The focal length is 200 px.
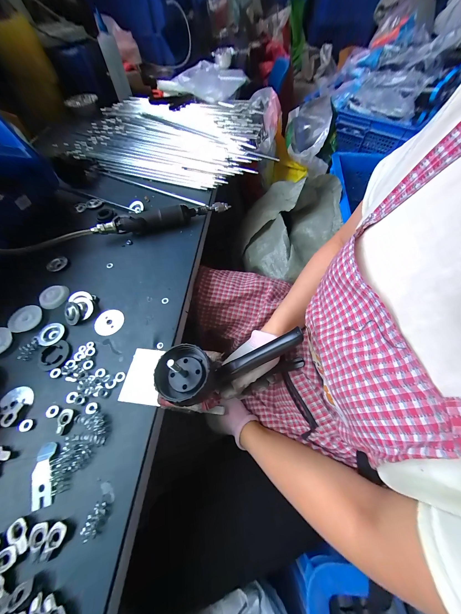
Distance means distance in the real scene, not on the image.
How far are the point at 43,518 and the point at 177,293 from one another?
1.031 feet

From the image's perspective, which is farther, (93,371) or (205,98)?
(205,98)

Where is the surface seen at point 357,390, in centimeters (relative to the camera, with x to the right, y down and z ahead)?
(11.4, 7.5, 18.4)

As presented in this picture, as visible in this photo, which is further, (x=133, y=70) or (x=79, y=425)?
(x=133, y=70)

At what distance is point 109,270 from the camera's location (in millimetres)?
405

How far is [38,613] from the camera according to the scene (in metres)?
0.183

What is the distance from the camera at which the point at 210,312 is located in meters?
0.432

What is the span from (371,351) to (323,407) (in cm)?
15.9

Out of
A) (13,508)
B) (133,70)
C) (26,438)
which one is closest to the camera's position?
(13,508)

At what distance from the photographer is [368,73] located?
923 mm

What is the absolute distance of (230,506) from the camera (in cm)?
38.2

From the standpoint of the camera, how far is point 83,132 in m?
0.729

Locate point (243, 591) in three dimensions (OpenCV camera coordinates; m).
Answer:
(0.018, 0.405, 0.290)

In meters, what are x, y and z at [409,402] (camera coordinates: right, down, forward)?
(0.126, 0.067, 0.144)

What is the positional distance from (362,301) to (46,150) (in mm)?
984

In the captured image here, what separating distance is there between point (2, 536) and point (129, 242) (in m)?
0.439

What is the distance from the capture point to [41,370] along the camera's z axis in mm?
301

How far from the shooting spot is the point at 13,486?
0.236 meters

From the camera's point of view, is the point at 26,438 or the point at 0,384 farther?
the point at 0,384

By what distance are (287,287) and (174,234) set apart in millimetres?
280

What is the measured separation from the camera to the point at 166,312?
350mm

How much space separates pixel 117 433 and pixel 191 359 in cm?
13.6

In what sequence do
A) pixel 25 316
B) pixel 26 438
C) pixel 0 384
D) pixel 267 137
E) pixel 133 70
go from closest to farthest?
1. pixel 26 438
2. pixel 0 384
3. pixel 25 316
4. pixel 267 137
5. pixel 133 70
